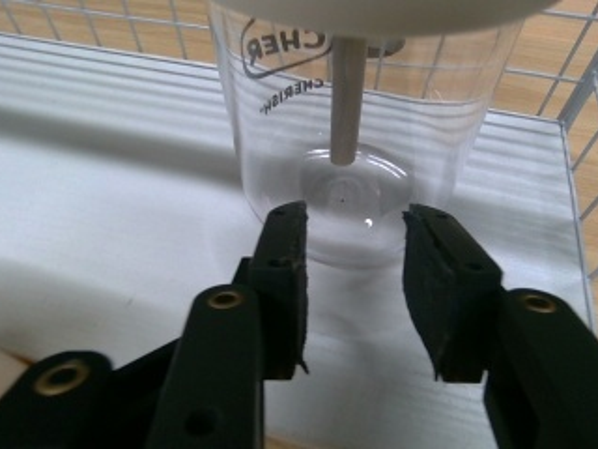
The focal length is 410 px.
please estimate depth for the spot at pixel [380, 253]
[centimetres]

13.8

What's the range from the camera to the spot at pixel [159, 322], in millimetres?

129

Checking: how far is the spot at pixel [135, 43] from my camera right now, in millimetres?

247

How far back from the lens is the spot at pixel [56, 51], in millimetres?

220

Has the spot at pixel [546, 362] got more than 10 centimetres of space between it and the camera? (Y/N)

N

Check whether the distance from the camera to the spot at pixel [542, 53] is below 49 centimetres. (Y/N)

Y

